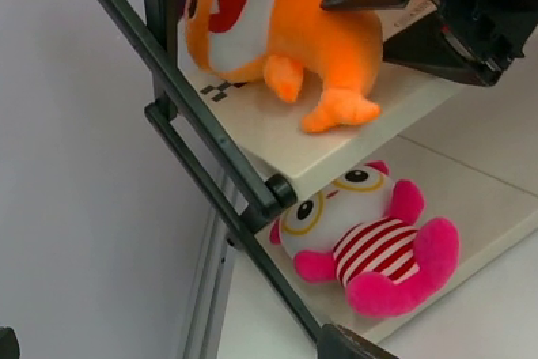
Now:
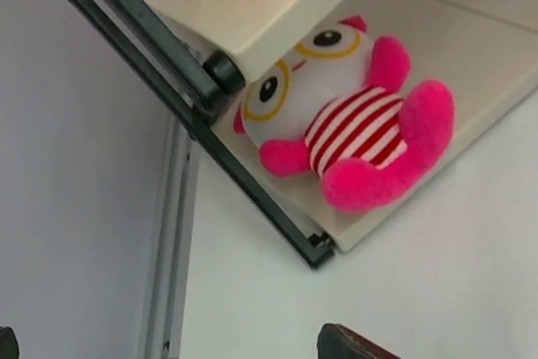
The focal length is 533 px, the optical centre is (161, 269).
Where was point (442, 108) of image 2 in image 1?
[449, 241]
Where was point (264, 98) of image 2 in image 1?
[300, 216]
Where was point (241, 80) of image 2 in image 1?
[293, 198]
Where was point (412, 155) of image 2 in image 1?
[423, 276]
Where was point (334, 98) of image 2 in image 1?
[360, 223]
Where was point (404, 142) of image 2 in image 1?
[417, 264]
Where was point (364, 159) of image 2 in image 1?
[383, 274]
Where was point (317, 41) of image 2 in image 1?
[348, 177]
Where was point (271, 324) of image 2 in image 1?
out of view
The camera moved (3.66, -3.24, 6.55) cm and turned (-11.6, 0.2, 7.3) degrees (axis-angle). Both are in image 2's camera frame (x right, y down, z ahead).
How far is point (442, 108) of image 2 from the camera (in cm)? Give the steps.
Match in image 1: (449, 241)
Lens distortion: small
Without the rotation = (449, 241) rotated by (11.6, -0.2, -7.3) degrees = (445, 92)
Disparity in y = 92 - 108 = -16 px
Pixels from centre = 92 - 269 = -177 px
Depth = (focal length × move down - pixels from centre × move ahead) / disparity = (533 × (-3.24) - (-177) × 6.55) / (-16) = (-1726.92 - (-1159.35)) / (-16) = -567.57 / (-16) = 35.5 cm
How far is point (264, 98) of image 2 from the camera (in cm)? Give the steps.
Match in image 1: (300, 216)
Lens distortion: small
Without the rotation = (300, 216) rotated by (11.6, -0.2, -7.3) degrees = (289, 85)
Disparity in x = 289 - 264 = 25 px
Pixels from centre = 289 - 161 = 128 px
Depth = (focal length × move right - pixels from centre × move ahead) / disparity = (533 × 3.66 - 128 × 6.55) / 25 = (1950.78 - 838.4) / 25 = 1112.38 / 25 = 44.5 cm
